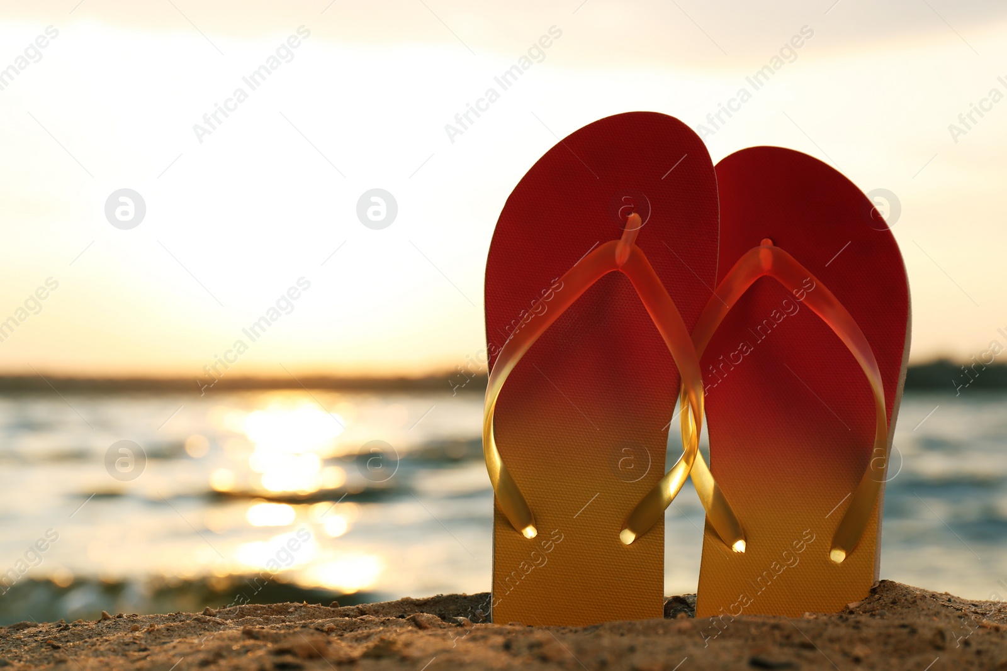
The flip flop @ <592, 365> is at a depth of 16 in.
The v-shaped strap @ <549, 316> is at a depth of 15 in.
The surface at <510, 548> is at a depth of 15 in.
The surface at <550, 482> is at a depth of 16 in.
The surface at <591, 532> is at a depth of 16 in.
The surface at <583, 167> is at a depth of 17 in.
